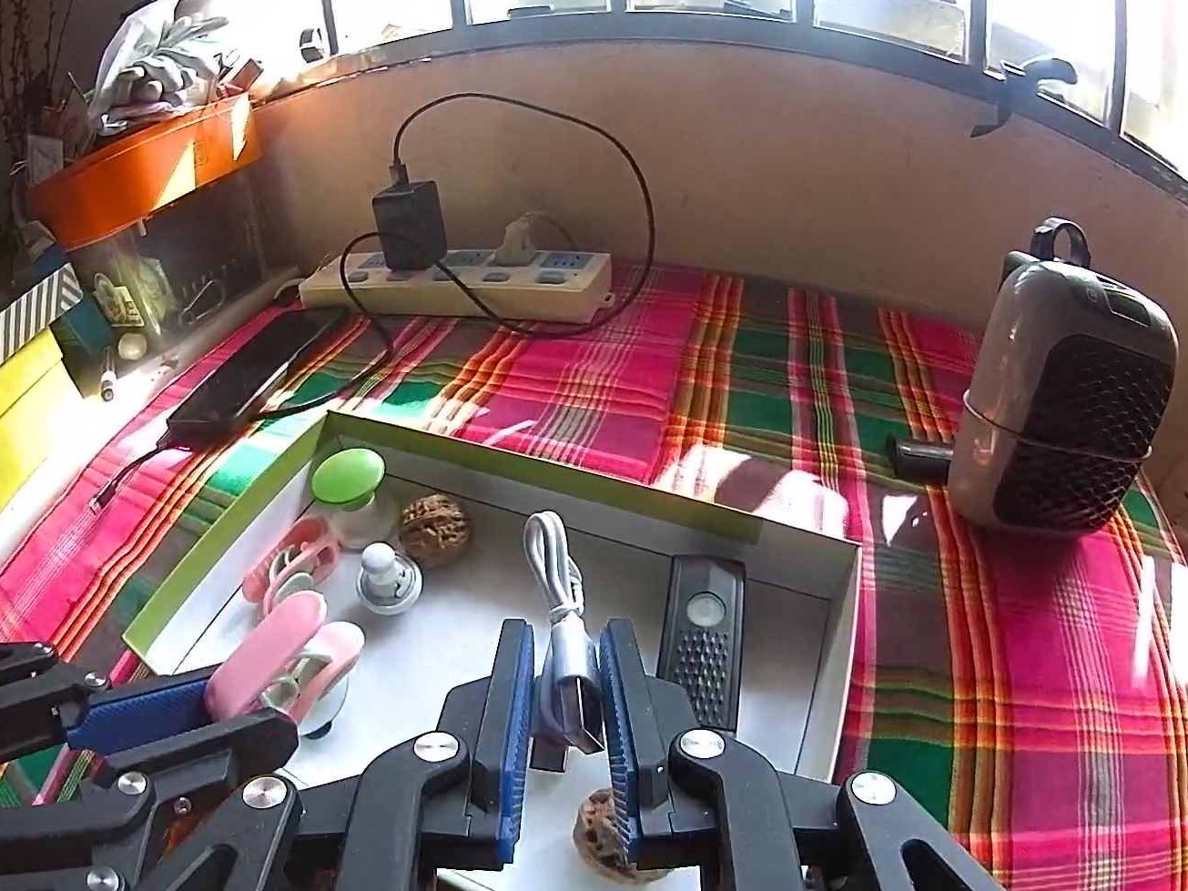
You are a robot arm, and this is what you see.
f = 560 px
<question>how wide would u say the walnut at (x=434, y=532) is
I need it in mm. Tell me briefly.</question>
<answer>Measured across, the walnut at (x=434, y=532) comes to 28 millimetres.</answer>
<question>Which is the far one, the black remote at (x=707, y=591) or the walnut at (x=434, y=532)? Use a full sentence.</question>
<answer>Of the black remote at (x=707, y=591) and the walnut at (x=434, y=532), the camera is farther from the walnut.</answer>
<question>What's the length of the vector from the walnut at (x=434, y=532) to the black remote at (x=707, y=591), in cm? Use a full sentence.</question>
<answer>The distance separating the walnut at (x=434, y=532) and the black remote at (x=707, y=591) is roughly 10.3 centimetres.</answer>
